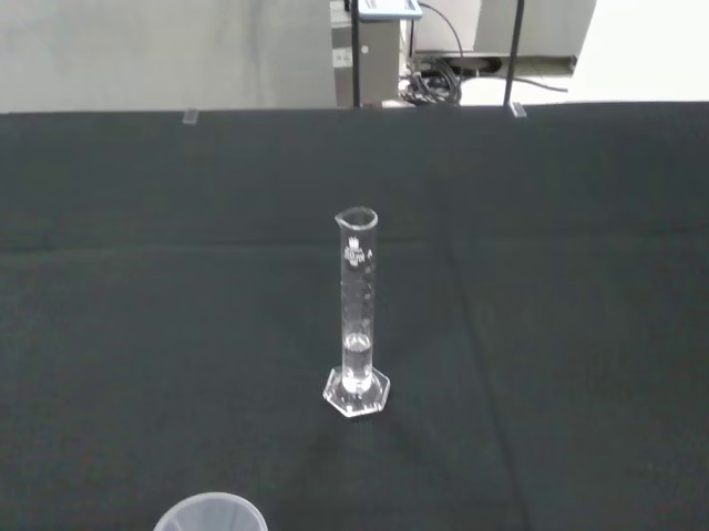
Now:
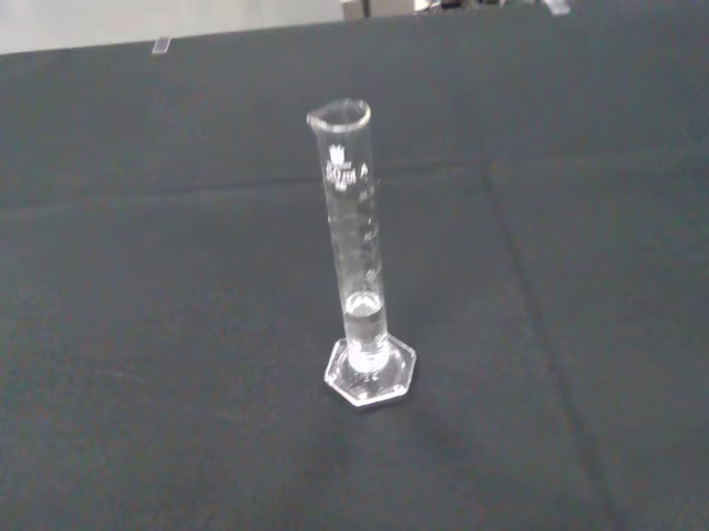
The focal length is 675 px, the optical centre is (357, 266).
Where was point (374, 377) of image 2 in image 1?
[360, 397]
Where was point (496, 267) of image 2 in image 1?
[453, 321]
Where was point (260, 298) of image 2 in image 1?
[275, 332]
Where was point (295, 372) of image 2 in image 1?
[301, 389]
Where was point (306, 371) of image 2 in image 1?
[308, 388]
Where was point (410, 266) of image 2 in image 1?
[389, 316]
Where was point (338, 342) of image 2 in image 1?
[333, 369]
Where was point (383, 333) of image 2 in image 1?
[370, 365]
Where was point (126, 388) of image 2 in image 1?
[175, 394]
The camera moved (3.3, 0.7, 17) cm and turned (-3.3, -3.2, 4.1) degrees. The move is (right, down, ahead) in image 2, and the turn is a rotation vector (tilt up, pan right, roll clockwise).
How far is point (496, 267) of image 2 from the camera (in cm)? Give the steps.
Same point in image 1: (453, 321)
Lens distortion: small
With the camera's turn undone = (453, 321) rotated by (3.3, 3.2, -4.1) degrees = (494, 274)
Shift in y = 274 - 267 = 7 px, too small to triangulate
Depth by eye ≈ 51.8 cm
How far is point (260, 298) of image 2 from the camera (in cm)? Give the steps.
Same point in image 1: (275, 332)
Lens distortion: small
With the camera's turn undone = (275, 332) rotated by (3.3, 3.2, -4.1) degrees = (317, 297)
Shift in x = 317 - 260 = 57 px
Pixels from centre = 317 - 357 = -40 px
Depth = (focal length · move right - pixels from centre · move ahead) / shift = (675 · 3.3 - (-40) · 17) / 57 = (2227.5 - (-680)) / 57 = 2907.5 / 57 = 51.0 cm
